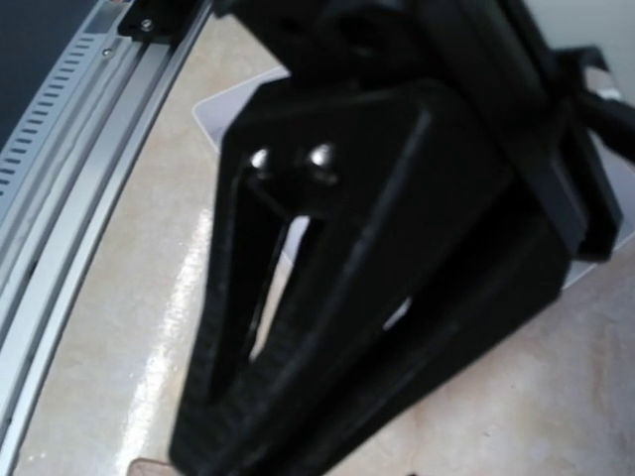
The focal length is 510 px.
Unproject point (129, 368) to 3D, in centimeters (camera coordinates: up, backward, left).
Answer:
(-8.8, -32.6, 12.4)

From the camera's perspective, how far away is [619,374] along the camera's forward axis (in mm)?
318

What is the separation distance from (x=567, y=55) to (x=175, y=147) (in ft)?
1.19

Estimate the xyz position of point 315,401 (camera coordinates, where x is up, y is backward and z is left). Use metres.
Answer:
(-0.027, -0.081, 0.000)

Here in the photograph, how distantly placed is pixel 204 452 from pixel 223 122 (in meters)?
0.35

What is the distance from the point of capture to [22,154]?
1.326 ft

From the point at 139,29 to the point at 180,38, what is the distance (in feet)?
0.14

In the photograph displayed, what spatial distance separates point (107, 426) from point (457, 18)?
327 mm

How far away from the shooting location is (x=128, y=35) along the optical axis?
455mm

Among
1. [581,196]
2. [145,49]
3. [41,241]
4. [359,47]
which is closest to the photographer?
[359,47]

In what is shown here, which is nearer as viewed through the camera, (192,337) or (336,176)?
(336,176)

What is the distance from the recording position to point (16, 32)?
39.9 centimetres

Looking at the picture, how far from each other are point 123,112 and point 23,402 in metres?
0.25

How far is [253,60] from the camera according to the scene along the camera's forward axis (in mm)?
449

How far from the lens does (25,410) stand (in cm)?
31.1

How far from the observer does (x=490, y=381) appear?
12.59 inches

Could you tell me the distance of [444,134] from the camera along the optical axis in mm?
69

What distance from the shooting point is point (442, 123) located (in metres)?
0.07

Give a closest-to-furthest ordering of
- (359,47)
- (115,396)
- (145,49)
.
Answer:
(359,47) → (115,396) → (145,49)

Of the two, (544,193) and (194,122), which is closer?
(544,193)

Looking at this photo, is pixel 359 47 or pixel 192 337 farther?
pixel 192 337

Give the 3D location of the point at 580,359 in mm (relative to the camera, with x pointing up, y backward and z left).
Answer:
(-85, -324, -187)

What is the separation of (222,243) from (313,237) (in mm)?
32
